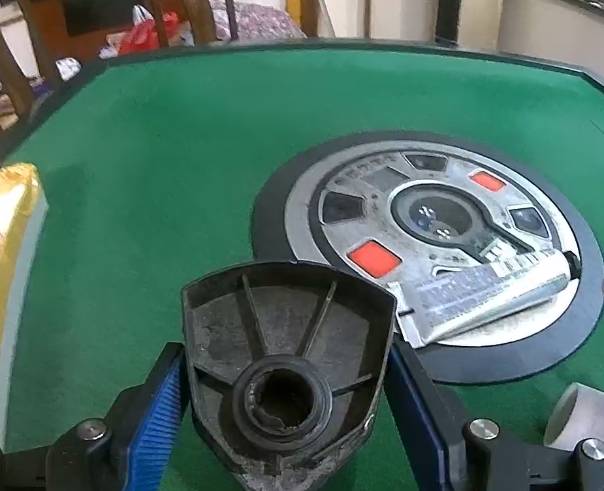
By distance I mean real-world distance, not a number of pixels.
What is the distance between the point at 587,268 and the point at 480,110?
0.225 metres

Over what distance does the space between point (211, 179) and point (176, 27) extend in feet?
5.977

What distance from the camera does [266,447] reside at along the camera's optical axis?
8.4 centimetres

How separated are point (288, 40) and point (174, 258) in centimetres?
45.3

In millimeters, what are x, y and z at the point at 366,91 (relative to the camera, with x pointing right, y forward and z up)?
(68, 393, 159)

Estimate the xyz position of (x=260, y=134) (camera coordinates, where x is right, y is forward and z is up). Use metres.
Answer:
(-0.033, 0.319, 0.090)

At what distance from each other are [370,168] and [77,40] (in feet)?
7.404

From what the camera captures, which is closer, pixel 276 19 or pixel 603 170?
pixel 603 170

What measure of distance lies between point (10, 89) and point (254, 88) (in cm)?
83.9

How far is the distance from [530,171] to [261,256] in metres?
0.224

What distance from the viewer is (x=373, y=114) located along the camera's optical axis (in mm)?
349

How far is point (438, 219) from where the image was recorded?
0.766 ft

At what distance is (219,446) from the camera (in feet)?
0.284

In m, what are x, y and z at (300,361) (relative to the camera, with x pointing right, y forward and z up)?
(0.000, 0.094, -0.028)

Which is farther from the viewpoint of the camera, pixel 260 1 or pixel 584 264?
pixel 260 1

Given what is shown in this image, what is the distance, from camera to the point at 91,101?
414mm

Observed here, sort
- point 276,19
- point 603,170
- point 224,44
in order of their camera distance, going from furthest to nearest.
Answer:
1. point 276,19
2. point 224,44
3. point 603,170

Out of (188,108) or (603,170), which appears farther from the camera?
(188,108)

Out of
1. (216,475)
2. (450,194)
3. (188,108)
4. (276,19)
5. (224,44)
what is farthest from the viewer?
(276,19)

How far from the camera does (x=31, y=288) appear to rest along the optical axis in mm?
196

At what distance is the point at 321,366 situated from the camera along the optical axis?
0.099 meters

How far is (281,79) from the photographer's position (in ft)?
1.390

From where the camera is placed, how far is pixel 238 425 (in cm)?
8.7
